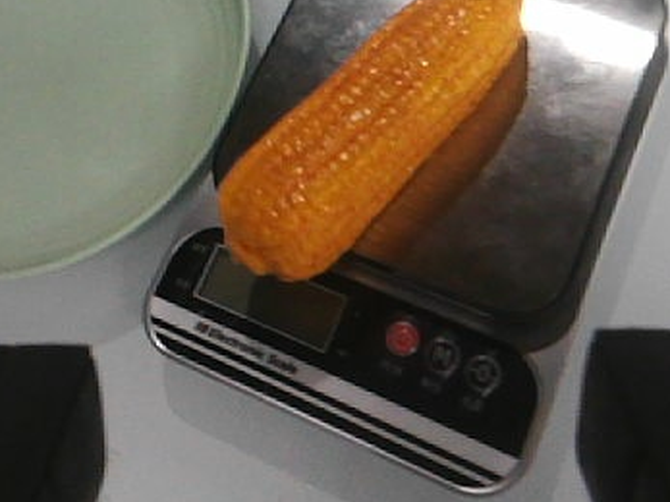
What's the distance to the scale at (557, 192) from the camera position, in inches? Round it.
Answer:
13 in
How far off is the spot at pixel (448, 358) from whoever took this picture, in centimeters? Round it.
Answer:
33 cm
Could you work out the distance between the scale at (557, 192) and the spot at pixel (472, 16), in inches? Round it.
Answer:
3 in
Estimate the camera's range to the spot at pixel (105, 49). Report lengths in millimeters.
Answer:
410 mm
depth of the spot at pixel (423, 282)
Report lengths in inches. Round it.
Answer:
13 in
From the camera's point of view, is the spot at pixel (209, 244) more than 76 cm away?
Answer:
no
